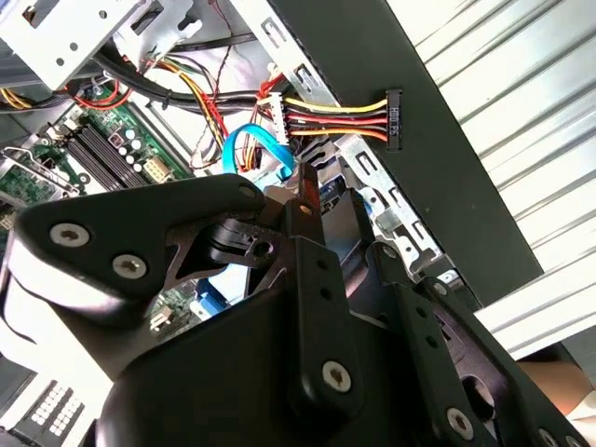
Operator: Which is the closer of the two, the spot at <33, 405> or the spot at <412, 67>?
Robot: The spot at <412, 67>.
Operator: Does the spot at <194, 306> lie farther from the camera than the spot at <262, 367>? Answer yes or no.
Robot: Yes.
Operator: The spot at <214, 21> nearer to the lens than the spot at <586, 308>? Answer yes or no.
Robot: Yes.
